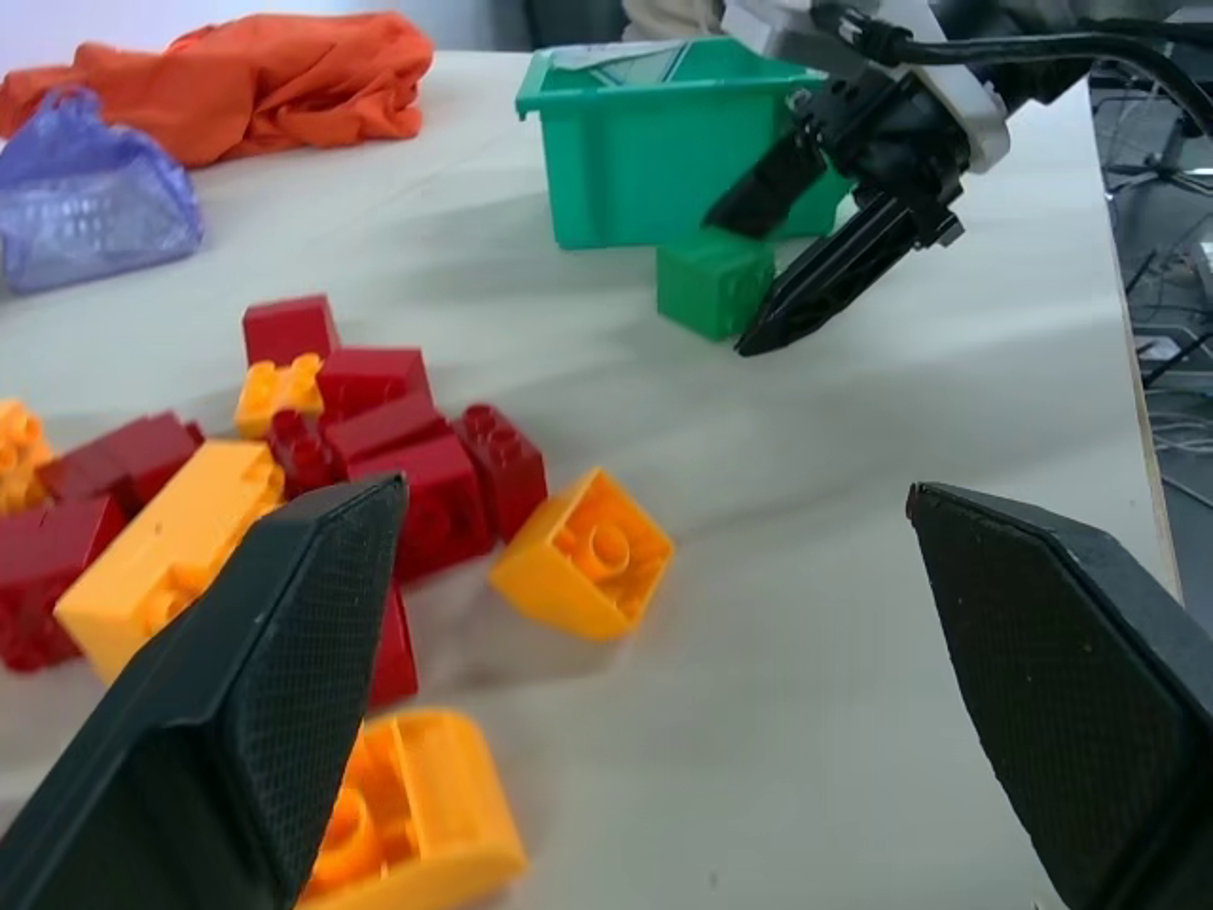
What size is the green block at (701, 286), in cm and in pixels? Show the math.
Actual span ≈ 5.2 cm
Opposite edges: (656, 286), (770, 286)
Span in the image = 770 − 656 = 114 px
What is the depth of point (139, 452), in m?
0.24
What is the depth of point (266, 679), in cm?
6.1
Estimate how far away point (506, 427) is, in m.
0.23
